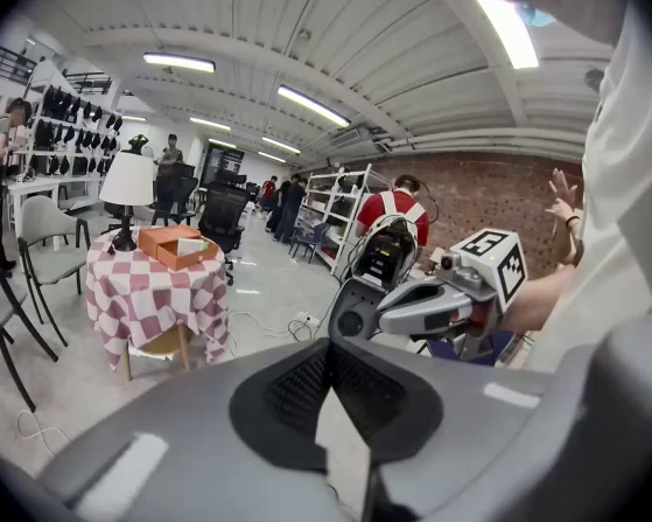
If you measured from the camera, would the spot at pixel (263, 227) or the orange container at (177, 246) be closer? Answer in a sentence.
Comparing the spot at pixel (263, 227) and the orange container at (177, 246), the smaller distance from the camera belongs to the orange container at (177, 246).
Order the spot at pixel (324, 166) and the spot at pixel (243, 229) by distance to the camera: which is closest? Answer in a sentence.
When the spot at pixel (324, 166) and the spot at pixel (243, 229) are compared by distance to the camera, the closer is the spot at pixel (243, 229).
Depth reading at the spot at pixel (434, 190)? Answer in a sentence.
Measured from the camera, the spot at pixel (434, 190) is 7 feet away.
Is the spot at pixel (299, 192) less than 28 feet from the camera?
yes
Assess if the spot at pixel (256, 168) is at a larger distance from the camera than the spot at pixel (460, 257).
yes
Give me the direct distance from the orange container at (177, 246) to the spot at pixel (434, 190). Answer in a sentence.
The orange container at (177, 246) and the spot at pixel (434, 190) sit about 9 feet from each other.
